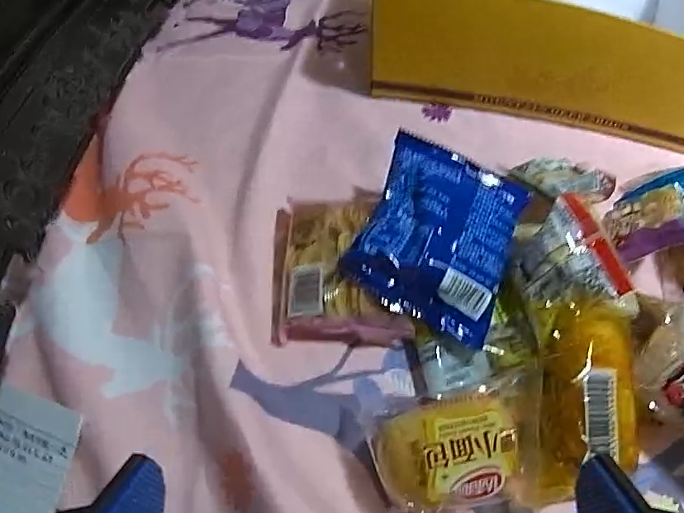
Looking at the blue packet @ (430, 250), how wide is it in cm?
8.3
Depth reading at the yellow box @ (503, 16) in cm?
32.7
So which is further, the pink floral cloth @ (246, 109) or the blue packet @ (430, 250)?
pink floral cloth
